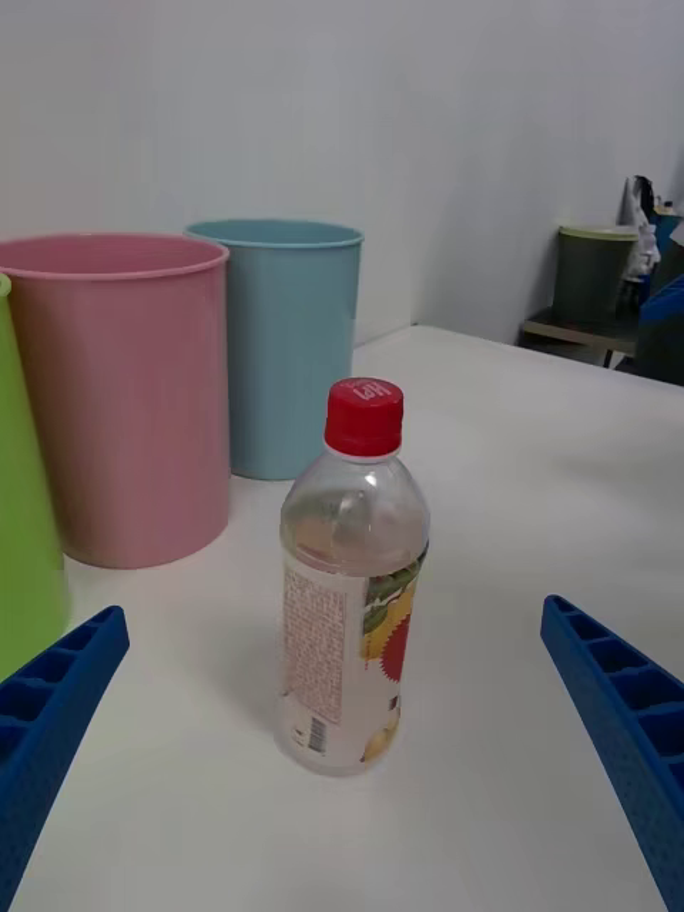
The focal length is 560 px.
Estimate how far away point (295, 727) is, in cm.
29.3
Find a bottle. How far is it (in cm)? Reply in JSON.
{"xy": [355, 539], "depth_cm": 22.6}
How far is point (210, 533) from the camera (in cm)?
46.0
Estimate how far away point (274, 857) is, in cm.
26.0
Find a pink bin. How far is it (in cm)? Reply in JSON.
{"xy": [124, 368], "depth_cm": 35.3}
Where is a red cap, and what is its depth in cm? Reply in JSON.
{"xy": [356, 416], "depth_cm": 21.3}
